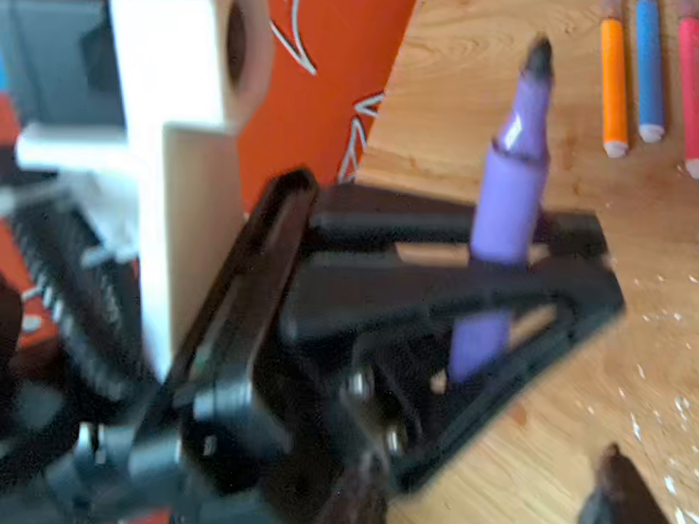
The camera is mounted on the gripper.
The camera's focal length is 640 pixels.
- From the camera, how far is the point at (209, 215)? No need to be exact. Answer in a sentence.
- I'd say 170 mm.
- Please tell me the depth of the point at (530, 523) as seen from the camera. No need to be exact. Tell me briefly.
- 390 mm, roughly.
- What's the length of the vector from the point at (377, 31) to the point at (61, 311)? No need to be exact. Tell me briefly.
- approx 653 mm
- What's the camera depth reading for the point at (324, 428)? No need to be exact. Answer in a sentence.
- The depth is 170 mm.
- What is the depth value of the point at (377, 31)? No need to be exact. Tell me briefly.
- 747 mm, roughly.
